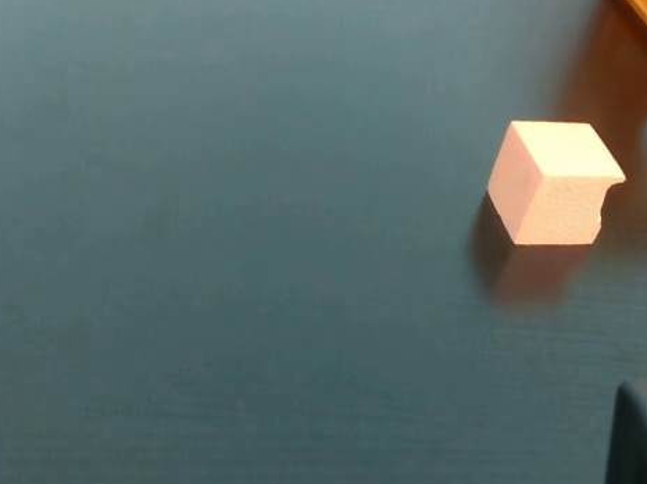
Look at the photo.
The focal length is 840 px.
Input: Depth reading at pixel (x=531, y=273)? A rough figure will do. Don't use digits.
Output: thirteen inches
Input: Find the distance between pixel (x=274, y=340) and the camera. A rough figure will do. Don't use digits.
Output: eleven inches
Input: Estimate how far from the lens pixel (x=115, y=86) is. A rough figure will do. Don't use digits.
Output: fifteen inches
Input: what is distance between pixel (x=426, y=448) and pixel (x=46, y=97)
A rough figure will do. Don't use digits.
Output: nine inches
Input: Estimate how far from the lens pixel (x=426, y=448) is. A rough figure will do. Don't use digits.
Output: ten inches
